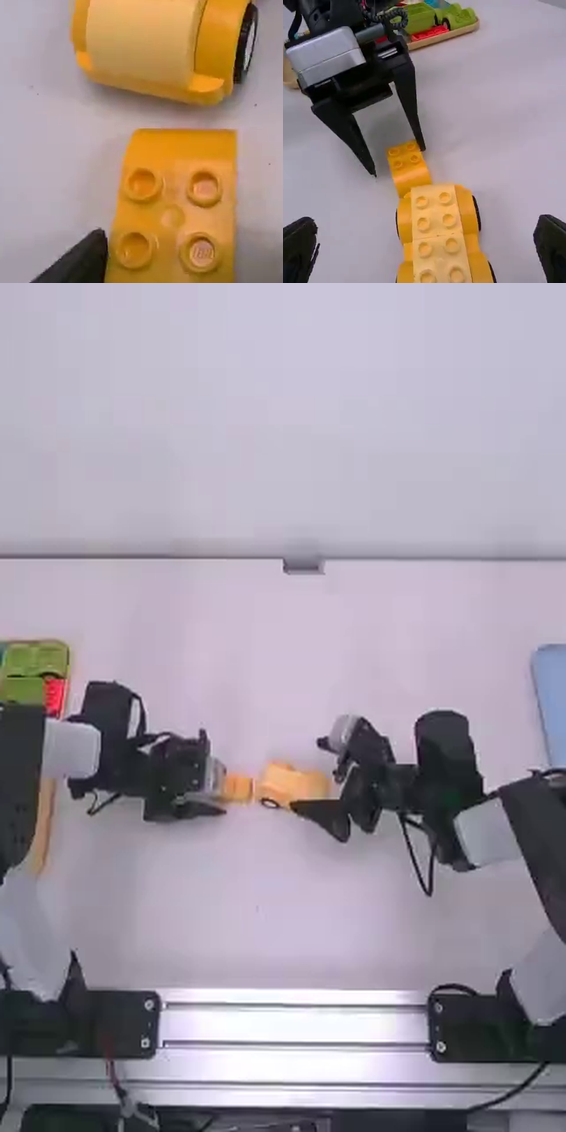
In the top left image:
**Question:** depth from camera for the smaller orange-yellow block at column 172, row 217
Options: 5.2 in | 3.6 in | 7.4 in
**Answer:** 3.6 in

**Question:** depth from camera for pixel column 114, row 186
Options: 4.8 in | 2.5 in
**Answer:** 4.8 in

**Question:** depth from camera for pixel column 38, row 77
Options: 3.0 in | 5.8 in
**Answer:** 5.8 in

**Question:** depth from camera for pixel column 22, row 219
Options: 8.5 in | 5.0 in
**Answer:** 5.0 in

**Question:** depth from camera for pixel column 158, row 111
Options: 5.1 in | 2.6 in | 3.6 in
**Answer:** 5.1 in

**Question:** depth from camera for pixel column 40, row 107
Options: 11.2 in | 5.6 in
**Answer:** 5.6 in

